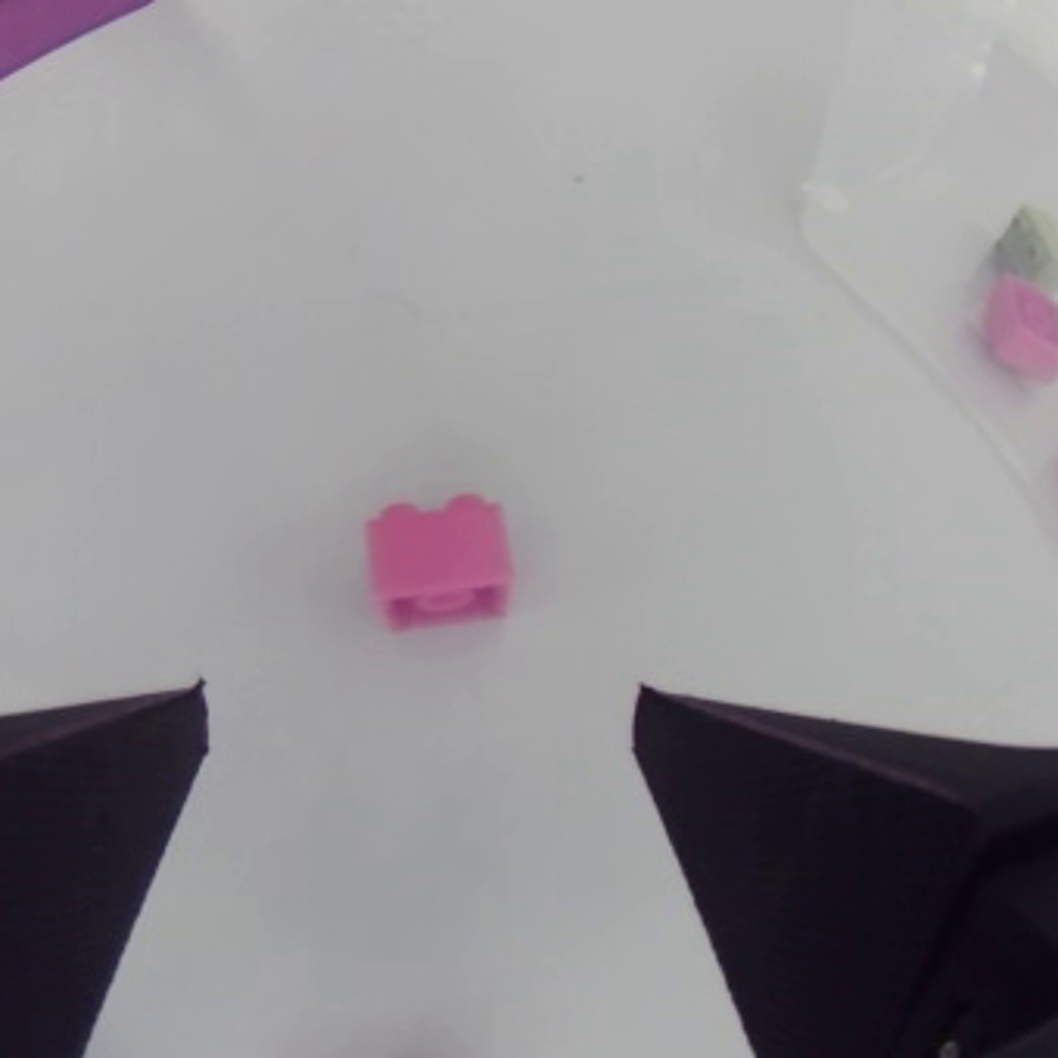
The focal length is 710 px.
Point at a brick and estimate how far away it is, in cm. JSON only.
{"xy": [440, 561], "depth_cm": 15.6}
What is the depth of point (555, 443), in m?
0.201
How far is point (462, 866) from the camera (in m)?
0.158
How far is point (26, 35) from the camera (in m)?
0.347
